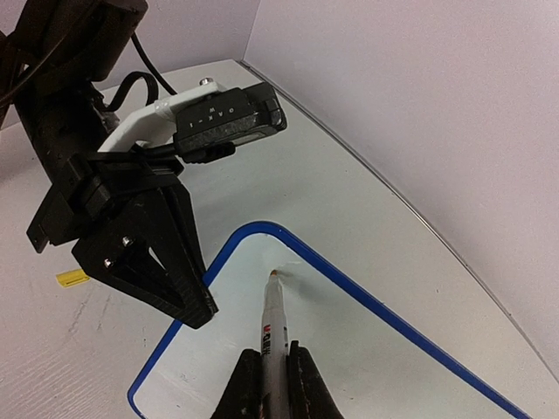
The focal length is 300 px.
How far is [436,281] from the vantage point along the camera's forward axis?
423 mm

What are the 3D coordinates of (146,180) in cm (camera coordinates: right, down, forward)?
(-6.6, -1.6, 14.7)

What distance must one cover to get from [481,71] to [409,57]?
0.406ft

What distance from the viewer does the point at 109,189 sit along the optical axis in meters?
0.12

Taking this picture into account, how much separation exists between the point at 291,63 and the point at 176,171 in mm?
506

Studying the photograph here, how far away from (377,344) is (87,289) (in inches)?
11.31

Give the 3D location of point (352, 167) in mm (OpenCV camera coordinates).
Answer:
(142, -78, 521)

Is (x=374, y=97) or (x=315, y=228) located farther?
(x=374, y=97)

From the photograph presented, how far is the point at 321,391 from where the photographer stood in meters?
0.07

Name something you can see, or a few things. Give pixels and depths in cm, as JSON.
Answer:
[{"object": "marker", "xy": [272, 323], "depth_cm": 10.5}]

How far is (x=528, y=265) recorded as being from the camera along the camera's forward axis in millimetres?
394

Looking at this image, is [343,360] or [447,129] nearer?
[343,360]

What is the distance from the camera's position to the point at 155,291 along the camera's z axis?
0.16 m

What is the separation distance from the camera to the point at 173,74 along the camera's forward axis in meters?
0.55

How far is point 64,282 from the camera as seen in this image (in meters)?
0.26

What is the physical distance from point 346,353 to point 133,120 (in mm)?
161

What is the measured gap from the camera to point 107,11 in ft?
0.37

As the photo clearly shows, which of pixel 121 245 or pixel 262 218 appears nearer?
pixel 121 245
